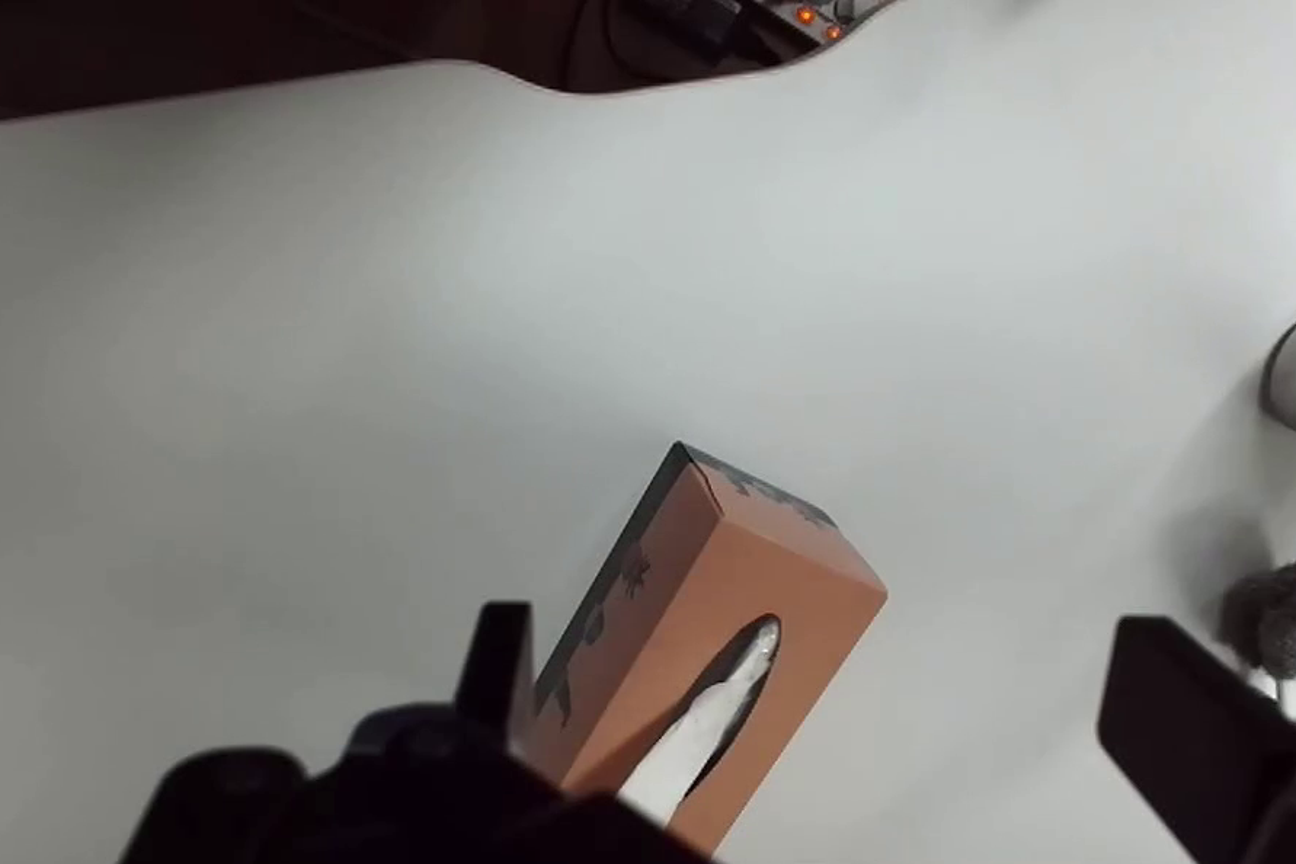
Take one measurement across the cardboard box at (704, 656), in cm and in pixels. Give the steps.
Physical span ≈ 15.7 cm
Opposite edges: (591, 589), (805, 716)
Apparent span = √((805 − 591)² + (716 − 589)²) = 249 px
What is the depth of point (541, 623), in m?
0.718
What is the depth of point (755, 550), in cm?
58.2
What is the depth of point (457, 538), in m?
0.681
